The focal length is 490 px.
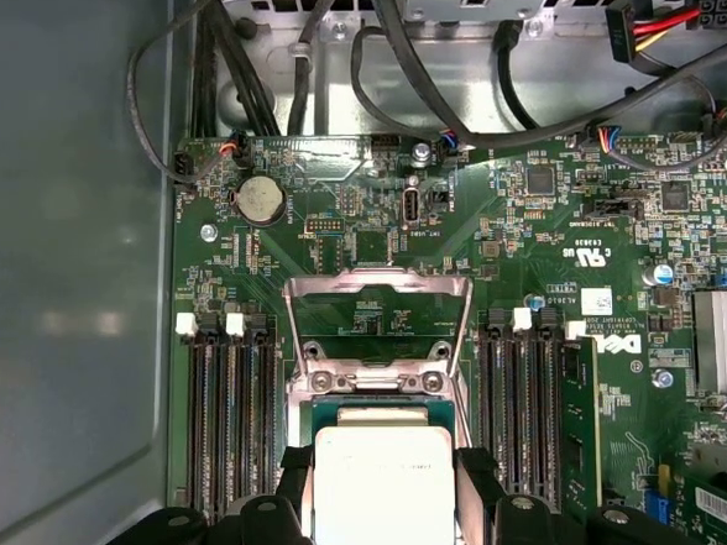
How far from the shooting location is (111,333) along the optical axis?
0.171 m

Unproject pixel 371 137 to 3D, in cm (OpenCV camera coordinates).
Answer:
(0.3, -6.0, 21.7)

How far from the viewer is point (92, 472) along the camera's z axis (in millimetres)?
156

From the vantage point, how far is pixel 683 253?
8.31 inches

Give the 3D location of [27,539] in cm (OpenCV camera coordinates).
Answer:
(-8.9, 7.1, 12.6)

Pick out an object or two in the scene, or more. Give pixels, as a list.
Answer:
- cpu cover (378,277)

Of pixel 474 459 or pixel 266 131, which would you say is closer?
pixel 474 459

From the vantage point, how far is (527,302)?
0.687ft

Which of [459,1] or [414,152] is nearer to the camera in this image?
[459,1]

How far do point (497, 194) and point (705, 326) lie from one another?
100 millimetres

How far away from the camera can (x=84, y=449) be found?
0.153 m

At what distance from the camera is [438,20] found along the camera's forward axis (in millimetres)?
148

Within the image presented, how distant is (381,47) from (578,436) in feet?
0.633

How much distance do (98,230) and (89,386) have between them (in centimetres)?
5.2

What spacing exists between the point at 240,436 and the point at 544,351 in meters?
0.133

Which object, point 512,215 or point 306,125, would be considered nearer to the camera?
point 512,215

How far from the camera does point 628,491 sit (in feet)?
0.667

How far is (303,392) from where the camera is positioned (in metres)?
0.206
